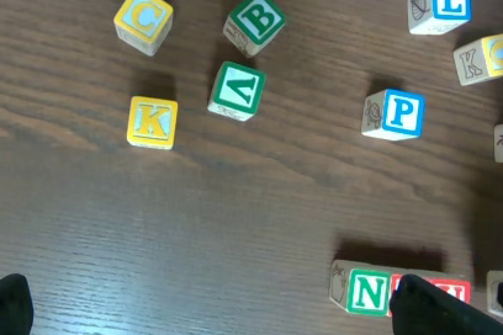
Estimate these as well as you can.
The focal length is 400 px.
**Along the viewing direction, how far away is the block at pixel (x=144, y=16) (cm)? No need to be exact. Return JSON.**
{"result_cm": 26}

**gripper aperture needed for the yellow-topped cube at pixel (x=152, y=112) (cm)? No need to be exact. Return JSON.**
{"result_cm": 3}

